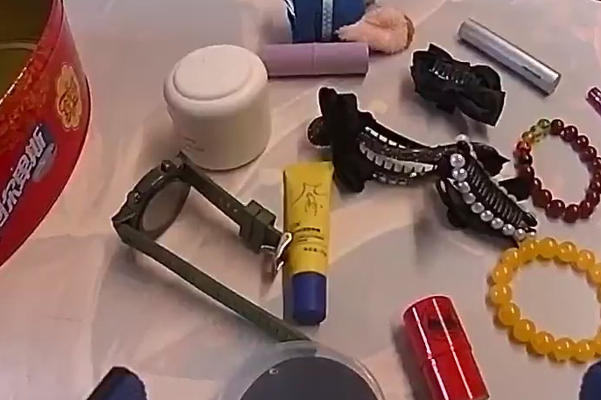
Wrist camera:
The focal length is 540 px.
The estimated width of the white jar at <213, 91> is 55 mm.
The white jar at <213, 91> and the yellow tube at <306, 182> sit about 72 mm from each other.
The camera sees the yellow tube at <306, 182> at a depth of 298 mm.
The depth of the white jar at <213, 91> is 270 mm.
